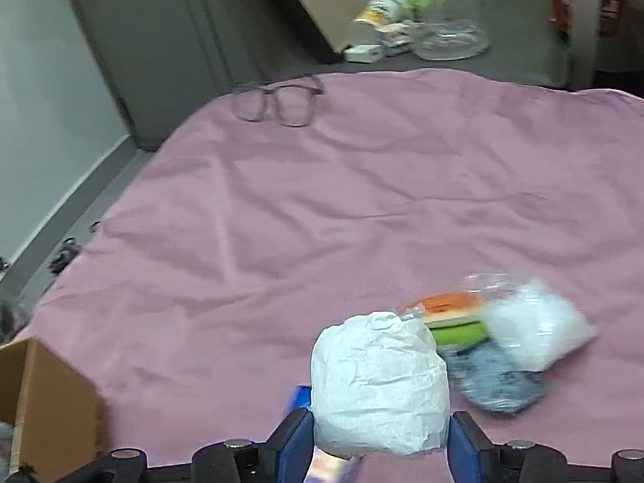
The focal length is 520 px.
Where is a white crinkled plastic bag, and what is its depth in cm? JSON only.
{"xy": [379, 372], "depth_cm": 13.7}
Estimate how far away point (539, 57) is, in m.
0.67
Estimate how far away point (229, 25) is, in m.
1.17
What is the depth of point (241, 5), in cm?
68.0
